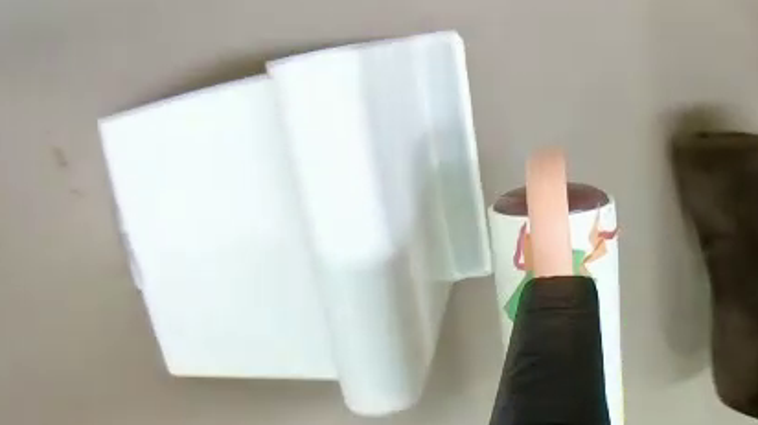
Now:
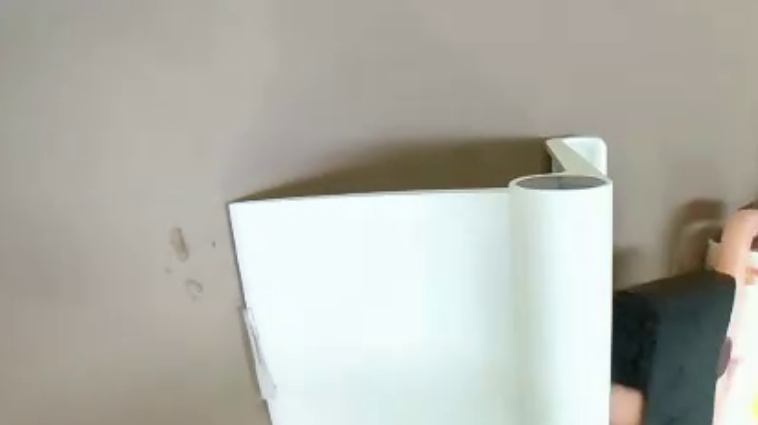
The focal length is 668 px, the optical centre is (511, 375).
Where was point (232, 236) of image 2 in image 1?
[103, 150]
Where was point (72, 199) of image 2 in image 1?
out of view
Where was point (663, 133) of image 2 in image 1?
[550, 32]
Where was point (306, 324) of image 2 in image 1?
[159, 219]
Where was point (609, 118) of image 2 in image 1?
[482, 20]
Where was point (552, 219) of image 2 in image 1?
[298, 91]
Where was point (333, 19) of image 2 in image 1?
out of view
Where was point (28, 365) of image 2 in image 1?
out of view
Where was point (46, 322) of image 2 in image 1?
out of view
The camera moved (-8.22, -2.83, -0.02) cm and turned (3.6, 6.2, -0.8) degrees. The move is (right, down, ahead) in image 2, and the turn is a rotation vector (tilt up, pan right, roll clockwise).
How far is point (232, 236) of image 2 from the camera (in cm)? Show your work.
Same point in image 1: (103, 150)
Lens distortion: too large to triangulate
Estimated depth: about 18.9 cm
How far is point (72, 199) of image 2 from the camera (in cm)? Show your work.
Same point in image 1: out of view, so can't triangulate
Estimated depth: about 15.4 cm
